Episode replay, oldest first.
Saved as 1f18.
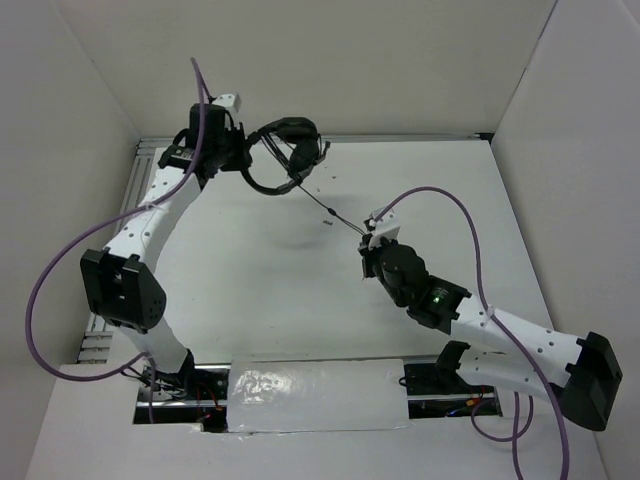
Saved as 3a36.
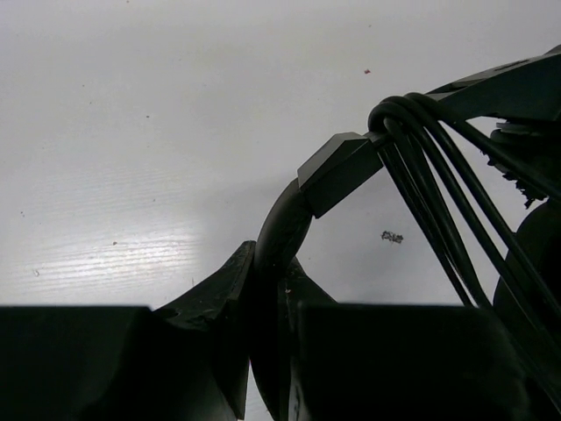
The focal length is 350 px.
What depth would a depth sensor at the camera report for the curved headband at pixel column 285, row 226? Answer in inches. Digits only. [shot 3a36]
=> 4.2
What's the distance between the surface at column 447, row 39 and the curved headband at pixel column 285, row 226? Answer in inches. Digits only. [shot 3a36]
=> 18.5
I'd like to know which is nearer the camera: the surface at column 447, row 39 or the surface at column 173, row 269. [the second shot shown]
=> surface at column 173, row 269
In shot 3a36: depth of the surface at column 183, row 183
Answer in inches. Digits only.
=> 14.7
